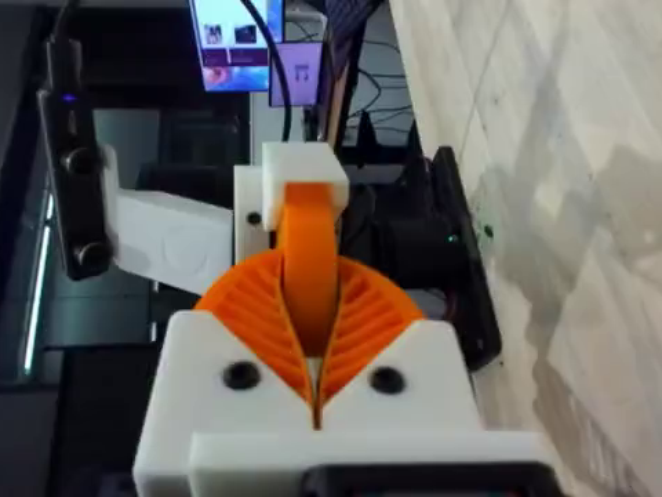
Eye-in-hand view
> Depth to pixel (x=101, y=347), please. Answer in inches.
68.7 in.
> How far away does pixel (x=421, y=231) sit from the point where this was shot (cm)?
44.0 cm.
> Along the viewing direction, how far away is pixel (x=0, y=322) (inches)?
88.7 in.
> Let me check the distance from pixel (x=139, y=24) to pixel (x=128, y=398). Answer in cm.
206.7 cm.
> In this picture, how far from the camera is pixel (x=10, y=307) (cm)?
252.2 cm.
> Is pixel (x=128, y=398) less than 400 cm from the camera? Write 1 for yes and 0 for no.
1
